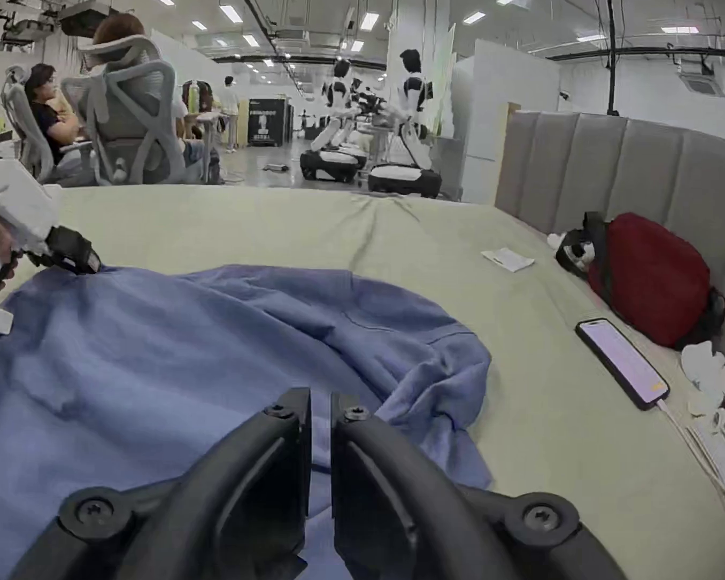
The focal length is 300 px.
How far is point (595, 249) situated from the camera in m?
0.43

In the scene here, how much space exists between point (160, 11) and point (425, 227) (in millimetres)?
7982

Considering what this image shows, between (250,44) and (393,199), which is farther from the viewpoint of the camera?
(250,44)

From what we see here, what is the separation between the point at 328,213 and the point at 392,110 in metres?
2.25

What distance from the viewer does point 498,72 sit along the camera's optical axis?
2235 millimetres

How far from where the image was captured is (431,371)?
225mm

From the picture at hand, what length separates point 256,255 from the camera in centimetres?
43.2

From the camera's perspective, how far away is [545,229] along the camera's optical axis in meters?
0.74

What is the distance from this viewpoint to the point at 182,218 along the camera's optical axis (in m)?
0.54

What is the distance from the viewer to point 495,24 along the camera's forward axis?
4542mm

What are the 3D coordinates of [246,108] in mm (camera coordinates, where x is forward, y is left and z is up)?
(5702, 2571, 4104)

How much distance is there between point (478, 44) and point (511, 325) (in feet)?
10.00

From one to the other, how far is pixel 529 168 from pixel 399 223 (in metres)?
0.48

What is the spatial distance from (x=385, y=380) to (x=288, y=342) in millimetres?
83

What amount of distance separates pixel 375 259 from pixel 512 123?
0.76 metres

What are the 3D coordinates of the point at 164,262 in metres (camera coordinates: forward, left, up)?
(0.370, 0.279, 0.034)

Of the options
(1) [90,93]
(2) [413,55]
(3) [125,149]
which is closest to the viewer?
(1) [90,93]

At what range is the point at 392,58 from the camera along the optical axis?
4513 millimetres

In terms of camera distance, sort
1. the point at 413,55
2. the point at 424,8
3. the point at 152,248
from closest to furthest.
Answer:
the point at 152,248 < the point at 413,55 < the point at 424,8

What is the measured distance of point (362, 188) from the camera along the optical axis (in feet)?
10.79

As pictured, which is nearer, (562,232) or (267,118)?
(562,232)

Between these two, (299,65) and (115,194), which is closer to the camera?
(115,194)

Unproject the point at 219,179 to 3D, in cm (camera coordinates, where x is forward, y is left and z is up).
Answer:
(163.2, 86.8, 66.6)
